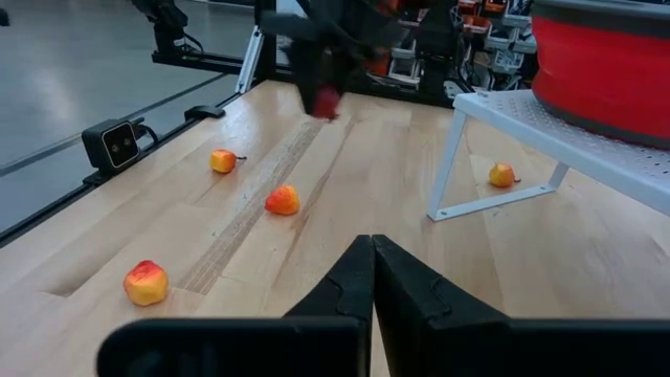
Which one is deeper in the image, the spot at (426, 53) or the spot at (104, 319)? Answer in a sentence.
Comparing the spot at (104, 319) with the spot at (426, 53), the object at greater depth is the spot at (426, 53).

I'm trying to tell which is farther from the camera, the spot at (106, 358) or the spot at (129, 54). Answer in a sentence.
Checking the spot at (106, 358) against the spot at (129, 54), the farther from the camera turns out to be the spot at (129, 54).

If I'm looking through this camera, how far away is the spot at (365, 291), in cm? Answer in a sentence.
The range from the camera to the spot at (365, 291) is 6.7 centimetres.

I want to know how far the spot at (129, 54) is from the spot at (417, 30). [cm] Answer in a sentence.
The direct distance between the spot at (129, 54) and the spot at (417, 30) works out to 414.3 centimetres.

